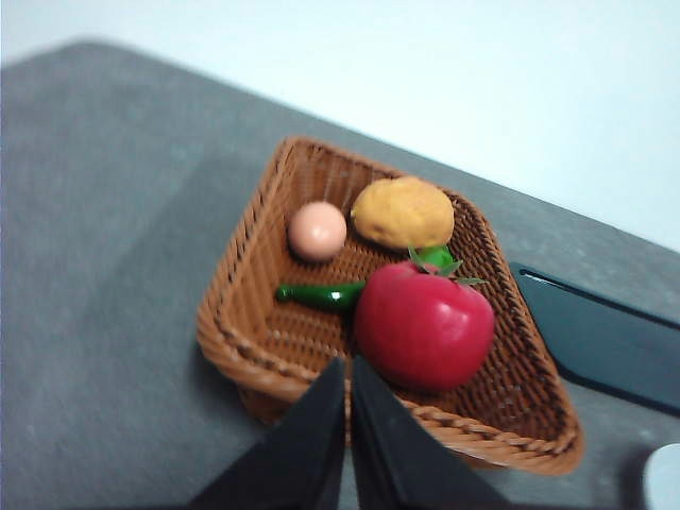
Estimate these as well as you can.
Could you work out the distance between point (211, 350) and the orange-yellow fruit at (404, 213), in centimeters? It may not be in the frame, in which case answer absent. They're about 22.4 cm apart.
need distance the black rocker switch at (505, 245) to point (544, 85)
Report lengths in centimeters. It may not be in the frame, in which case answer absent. absent
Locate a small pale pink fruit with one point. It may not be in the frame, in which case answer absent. (317, 230)
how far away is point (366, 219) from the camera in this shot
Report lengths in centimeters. 39.1 cm or so.
